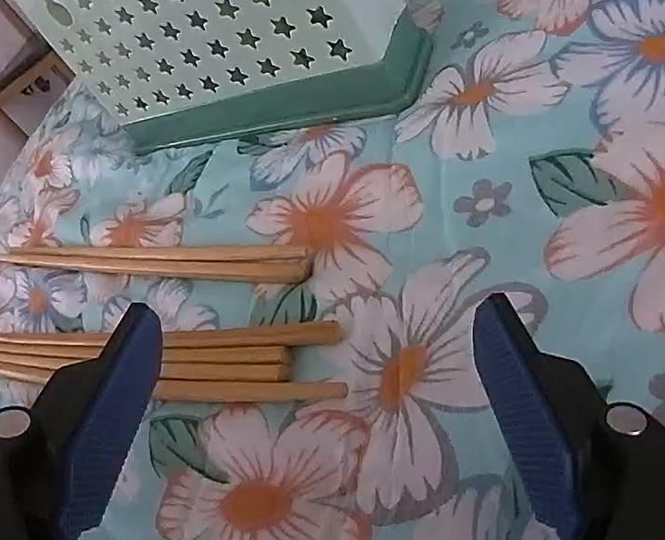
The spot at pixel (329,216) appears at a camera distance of 7.9in.
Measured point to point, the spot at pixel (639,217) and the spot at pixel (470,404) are 2.6in apart.
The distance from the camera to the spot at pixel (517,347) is 3.8in.
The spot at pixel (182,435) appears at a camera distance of 6.9in.
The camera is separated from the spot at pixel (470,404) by 5.3in.
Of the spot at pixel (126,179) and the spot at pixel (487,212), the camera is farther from the spot at pixel (126,179).
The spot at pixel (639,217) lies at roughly 5.4in from the camera.
